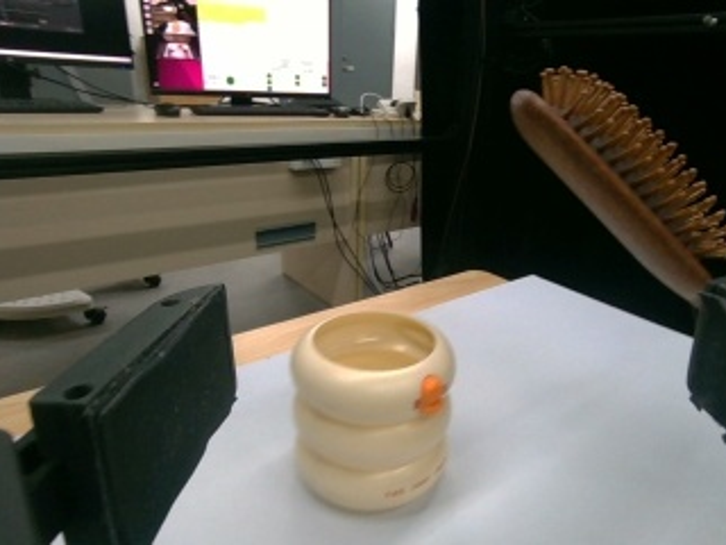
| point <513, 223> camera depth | 1.6 meters. |
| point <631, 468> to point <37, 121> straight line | 1.4 meters. |
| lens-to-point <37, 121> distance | 1.2 meters. |
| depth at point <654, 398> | 0.4 meters. |
